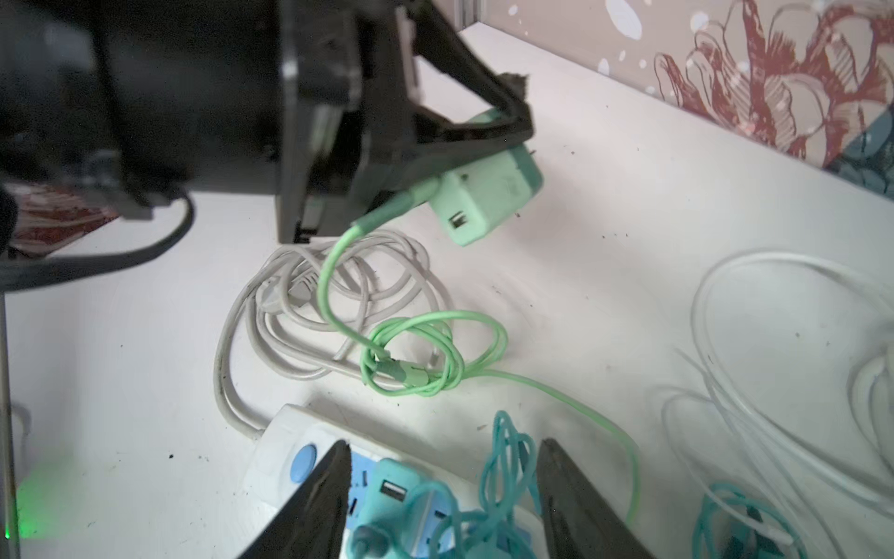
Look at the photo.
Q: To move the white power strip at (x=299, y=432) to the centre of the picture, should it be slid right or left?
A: right
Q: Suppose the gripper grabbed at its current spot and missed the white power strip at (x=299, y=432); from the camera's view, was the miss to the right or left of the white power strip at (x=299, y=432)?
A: right
